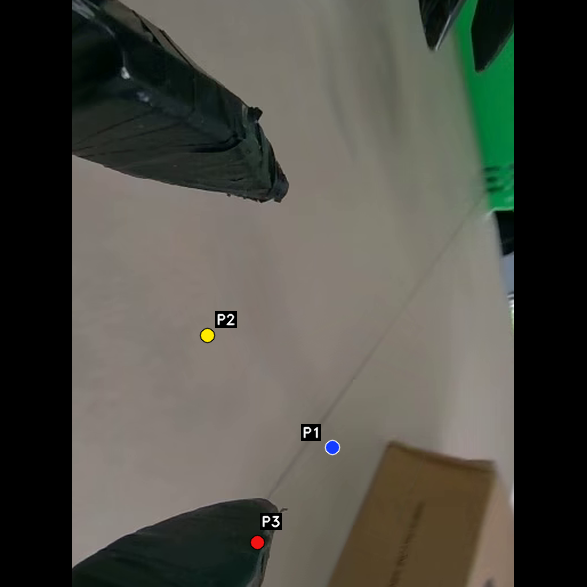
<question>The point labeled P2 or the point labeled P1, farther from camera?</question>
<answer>the point labeled P1</answer>
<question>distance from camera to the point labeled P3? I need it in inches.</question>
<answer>approximately 3.2 inches</answer>
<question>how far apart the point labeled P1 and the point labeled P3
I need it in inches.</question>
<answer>approximately 8.3 inches</answer>
